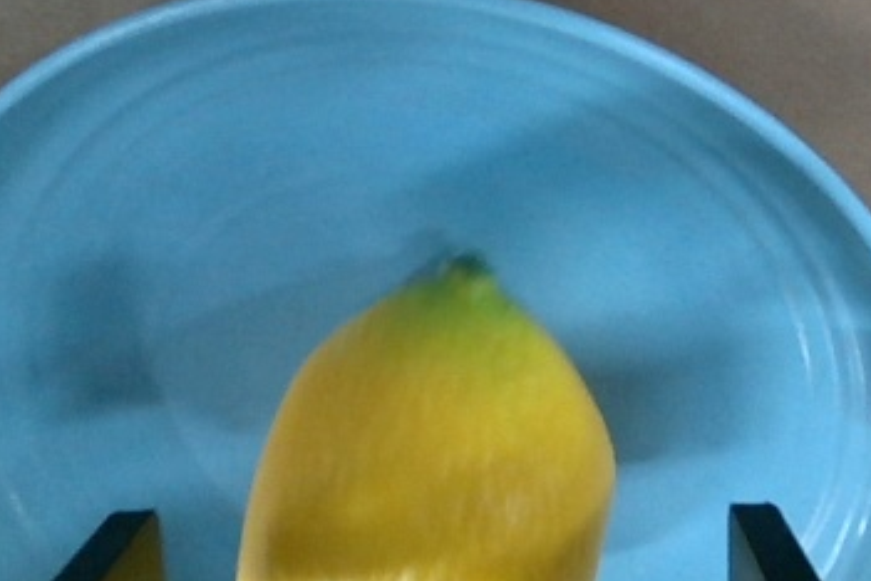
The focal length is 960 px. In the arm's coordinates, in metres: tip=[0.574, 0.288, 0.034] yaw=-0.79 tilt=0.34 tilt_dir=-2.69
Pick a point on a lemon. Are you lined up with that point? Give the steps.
Lemon: pixel (437, 470)
Spot straight below the gripper: (449, 519)
Offset right in the image ≈ -0.001 m
Offset up in the image ≈ 0.011 m
Image right, in the arm's axes = (cos(yaw), sin(yaw)) = (cos(-0.79), sin(-0.79)) = (0.704, -0.710)
Image up, in the arm's axes = (-sin(yaw), cos(yaw)) = (0.710, 0.704)
Move = offset right · image right + offset up · image up = -0.001 · (0.704, -0.710) + 0.011 · (0.710, 0.704) = (0.007, 0.008) m
Target = tip + move = (0.574, 0.288) + (0.007, 0.008) = (0.581, 0.296) m
Length of the move = √(0.007² + 0.008²) = 0.011 m
Lined up (within 0.02 m)? 0.011 < 0.02, so yes
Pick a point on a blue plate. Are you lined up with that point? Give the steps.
Blue plate: pixel (135, 242)
Spot straight below the gripper: (449, 519)
Offset right in the image ≈ -0.068 m
Offset up in the image ≈ 0.031 m
Image right, in the arm's axes = (cos(yaw), sin(yaw)) = (cos(-0.79), sin(-0.79)) = (0.704, -0.710)
Image up, in the arm's axes = (-sin(yaw), cos(yaw)) = (0.710, 0.704)
Move = offset right · image right + offset up · image up = -0.068 · (0.704, -0.710) + 0.031 · (0.710, 0.704) = (-0.026, 0.070) m
Target = tip + move = (0.574, 0.288) + (-0.026, 0.070) = (0.548, 0.358) m
Length of the move = √((-0.026)² + 0.070²) = 0.075 m
Lined up (within 0.02 m)? 0.075 ≥ 0.02, so no
